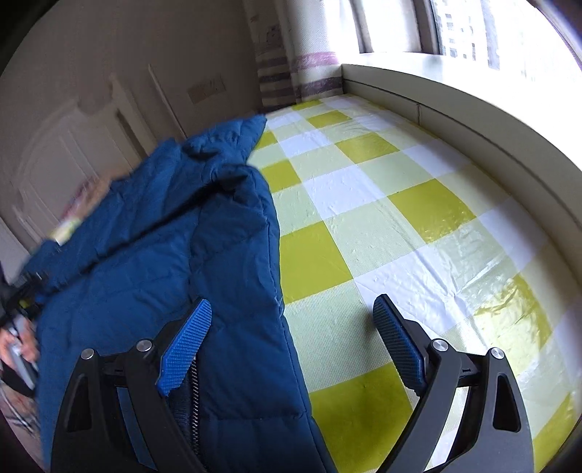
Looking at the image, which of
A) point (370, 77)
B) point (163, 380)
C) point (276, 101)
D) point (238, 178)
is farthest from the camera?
point (276, 101)

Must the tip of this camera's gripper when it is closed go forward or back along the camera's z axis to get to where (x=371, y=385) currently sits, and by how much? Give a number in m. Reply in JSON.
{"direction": "back", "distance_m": 0.038}

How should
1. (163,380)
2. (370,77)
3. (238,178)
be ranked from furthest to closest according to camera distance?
(370,77), (238,178), (163,380)

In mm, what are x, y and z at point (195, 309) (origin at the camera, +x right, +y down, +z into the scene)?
(-45, 34, 100)

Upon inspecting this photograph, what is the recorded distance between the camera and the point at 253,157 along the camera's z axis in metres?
0.274

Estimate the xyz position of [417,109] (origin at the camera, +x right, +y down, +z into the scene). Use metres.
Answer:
(0.162, -0.164, 0.213)

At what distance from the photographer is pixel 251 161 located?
0.880 ft

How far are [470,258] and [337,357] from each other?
11.2 centimetres

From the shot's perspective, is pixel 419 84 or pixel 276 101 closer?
pixel 419 84

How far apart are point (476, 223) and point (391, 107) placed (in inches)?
8.85

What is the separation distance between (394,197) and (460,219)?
0.059 metres

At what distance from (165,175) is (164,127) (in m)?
0.891

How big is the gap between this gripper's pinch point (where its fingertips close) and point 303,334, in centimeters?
2.1

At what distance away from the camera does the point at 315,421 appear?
8.5 centimetres

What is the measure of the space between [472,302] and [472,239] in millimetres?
51

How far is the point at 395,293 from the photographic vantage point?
0.399 ft

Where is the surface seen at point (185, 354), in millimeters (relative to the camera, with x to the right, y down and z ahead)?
(-44, 49, 80)

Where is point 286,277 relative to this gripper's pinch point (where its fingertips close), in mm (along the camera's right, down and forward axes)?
(-2, -12, 20)

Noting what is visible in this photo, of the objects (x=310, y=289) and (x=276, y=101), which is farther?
(x=276, y=101)

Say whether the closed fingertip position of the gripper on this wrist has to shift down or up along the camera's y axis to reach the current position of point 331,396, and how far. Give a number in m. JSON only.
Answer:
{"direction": "down", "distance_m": 0.043}

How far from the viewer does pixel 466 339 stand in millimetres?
90

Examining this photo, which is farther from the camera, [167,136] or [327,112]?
[167,136]

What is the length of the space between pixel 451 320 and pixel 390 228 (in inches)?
3.10

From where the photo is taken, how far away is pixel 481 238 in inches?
4.85

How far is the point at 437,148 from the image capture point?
0.193 meters

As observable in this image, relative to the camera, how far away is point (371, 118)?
267 millimetres

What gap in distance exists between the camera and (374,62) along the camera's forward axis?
12.37 inches
